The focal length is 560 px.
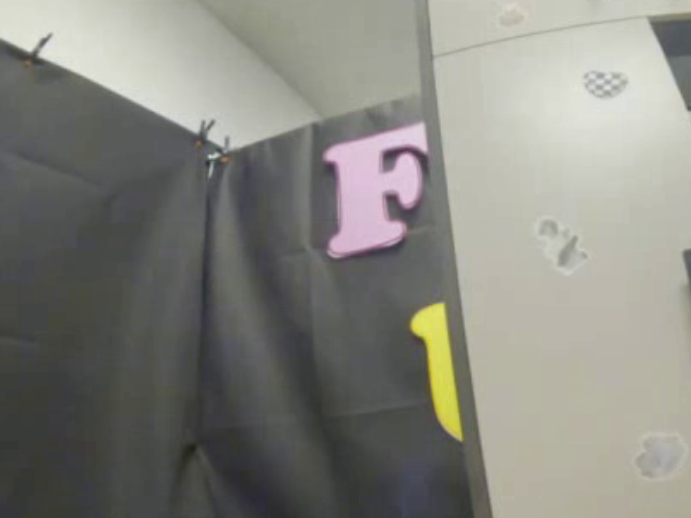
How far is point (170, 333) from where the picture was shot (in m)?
1.23

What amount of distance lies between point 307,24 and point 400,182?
5.356 ft

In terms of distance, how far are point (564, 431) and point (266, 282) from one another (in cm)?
97.0

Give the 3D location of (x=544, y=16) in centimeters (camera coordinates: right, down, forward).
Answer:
(22.3, -36.5, 61.2)

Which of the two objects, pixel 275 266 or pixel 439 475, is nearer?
pixel 439 475

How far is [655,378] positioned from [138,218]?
1169 mm

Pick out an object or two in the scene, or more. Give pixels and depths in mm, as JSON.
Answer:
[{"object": "shoe cabinet", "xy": [618, 328], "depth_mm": 443}]

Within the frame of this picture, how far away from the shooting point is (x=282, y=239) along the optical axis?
135.3 centimetres

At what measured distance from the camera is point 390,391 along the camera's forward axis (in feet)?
3.57

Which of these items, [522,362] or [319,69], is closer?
[522,362]

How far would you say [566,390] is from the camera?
0.45 m

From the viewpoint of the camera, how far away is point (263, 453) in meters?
1.15

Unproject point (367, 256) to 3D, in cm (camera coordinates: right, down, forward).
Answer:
(4.9, -0.7, 123.0)

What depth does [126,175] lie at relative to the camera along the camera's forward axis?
125.8 centimetres

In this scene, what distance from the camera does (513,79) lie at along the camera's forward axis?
0.59m

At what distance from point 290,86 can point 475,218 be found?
98.91 inches

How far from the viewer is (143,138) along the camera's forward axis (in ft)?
4.42

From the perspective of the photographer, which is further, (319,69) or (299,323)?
(319,69)
